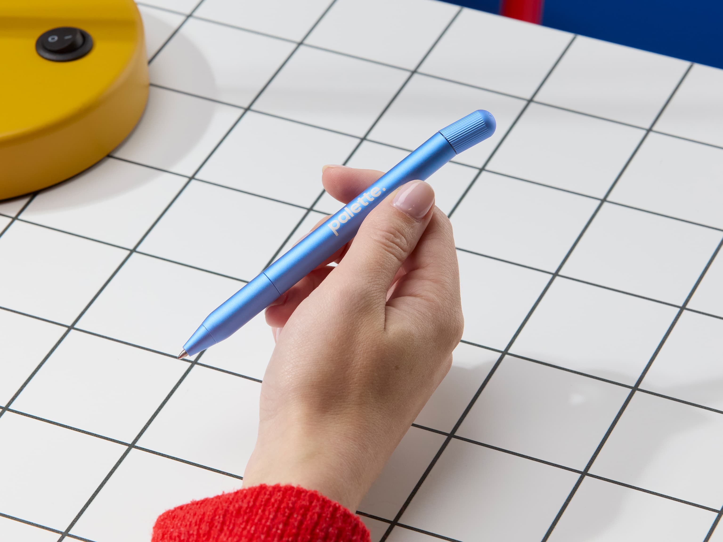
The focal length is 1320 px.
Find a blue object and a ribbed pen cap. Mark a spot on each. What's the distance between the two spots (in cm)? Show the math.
Blue object: pixel (337, 230), depth ≈ 45.4 cm
Ribbed pen cap: pixel (469, 130), depth ≈ 44.9 cm
Difference across the image ≈ 5.7 cm
Depth difference = 45.4 - 44.9 = 0.5 cm
Total distance = √(difference across the image² + depth difference²) = √(5.7² + 0.5²) = 5.7 cm
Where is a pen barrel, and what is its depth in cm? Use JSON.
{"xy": [356, 213], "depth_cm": 45.4}
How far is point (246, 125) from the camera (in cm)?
59.0
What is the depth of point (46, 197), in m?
0.56
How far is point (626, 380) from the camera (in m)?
0.49
